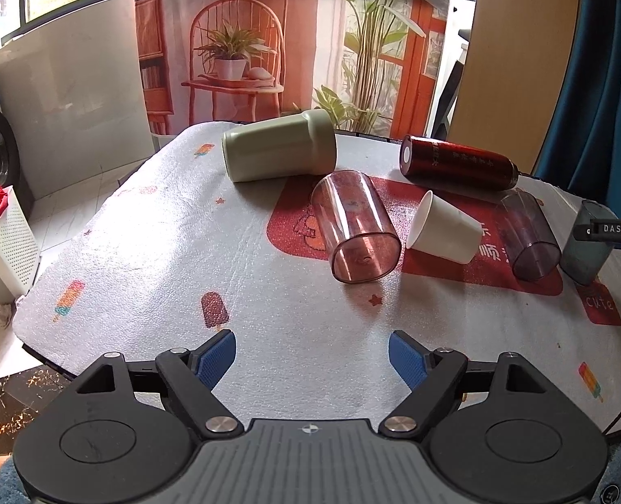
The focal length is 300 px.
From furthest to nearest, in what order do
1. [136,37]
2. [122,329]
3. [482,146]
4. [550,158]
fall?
[136,37], [482,146], [550,158], [122,329]

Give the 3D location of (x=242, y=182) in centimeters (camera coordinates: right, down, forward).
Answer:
(-9.0, -9.2, 38.9)

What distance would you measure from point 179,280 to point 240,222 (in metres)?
0.10

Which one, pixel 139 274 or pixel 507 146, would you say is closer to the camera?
pixel 139 274

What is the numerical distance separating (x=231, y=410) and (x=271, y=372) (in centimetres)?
4.2

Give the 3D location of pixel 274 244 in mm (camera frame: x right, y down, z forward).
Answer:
(-37, -7, 309)

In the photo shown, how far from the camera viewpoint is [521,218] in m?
0.28

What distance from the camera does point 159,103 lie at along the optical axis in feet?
3.73

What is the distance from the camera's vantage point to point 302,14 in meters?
0.74

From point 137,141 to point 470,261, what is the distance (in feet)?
5.61

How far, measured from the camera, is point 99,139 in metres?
1.29

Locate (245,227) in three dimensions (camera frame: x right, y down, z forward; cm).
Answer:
(-7.1, -2.6, 32.5)

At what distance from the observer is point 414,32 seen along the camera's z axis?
0.66m

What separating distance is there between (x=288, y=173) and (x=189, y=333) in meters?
0.24

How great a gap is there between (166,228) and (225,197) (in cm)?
8.3

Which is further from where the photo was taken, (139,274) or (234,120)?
(234,120)

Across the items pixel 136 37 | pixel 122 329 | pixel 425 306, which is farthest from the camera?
pixel 136 37

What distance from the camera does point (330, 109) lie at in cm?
93.3

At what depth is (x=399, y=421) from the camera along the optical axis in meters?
0.06

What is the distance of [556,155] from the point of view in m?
0.51

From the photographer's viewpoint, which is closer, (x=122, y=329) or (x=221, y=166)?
(x=122, y=329)

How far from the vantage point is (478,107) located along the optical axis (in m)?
0.70

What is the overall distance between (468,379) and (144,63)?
1501 millimetres
